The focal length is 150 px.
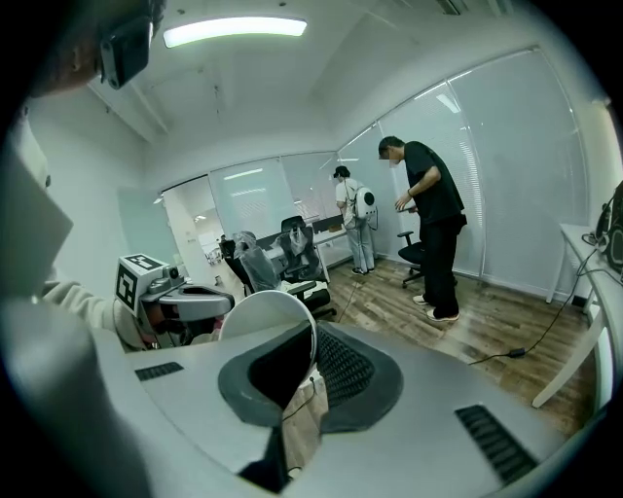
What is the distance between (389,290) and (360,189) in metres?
1.408

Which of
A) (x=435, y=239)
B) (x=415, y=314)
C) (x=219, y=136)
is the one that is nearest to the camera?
(x=435, y=239)

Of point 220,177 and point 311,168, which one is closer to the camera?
point 220,177

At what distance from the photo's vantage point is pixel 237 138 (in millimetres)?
1967

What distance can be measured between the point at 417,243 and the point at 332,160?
2221 millimetres

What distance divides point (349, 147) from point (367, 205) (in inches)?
54.01

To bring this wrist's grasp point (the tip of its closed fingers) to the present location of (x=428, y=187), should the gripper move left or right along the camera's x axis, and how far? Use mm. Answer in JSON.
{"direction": "right", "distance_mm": 790}

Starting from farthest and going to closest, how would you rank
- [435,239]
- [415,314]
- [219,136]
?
[219,136]
[415,314]
[435,239]

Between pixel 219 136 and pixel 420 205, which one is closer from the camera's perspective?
pixel 420 205

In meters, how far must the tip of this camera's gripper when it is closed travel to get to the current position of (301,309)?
0.012

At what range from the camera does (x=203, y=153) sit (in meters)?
1.824

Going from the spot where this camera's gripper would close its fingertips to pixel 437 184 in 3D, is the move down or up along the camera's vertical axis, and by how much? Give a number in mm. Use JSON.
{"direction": "up", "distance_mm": 515}

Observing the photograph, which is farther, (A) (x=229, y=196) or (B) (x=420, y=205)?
(A) (x=229, y=196)

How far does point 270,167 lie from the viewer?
2286mm

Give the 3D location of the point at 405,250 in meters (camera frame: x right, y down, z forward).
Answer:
(1.097, -0.009, 1.648)

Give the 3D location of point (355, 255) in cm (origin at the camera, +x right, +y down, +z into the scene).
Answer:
(63.5, 6.7, 230.1)

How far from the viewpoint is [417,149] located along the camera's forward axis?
0.821 m

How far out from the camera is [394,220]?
7.157 ft

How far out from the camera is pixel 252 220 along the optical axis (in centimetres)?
234.6

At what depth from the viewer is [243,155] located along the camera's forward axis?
2.073 m

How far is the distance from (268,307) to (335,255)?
9.487 ft

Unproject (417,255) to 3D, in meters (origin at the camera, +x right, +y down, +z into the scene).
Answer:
(1.121, 0.046, 1.449)

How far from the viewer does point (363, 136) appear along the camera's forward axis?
201.4cm

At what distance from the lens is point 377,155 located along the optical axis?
1976mm

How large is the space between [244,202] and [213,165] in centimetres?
83.4

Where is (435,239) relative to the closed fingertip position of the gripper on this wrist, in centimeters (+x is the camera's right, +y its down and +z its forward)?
(89.9, -13.9, 81.6)

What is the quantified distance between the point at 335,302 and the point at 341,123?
10.204 ft
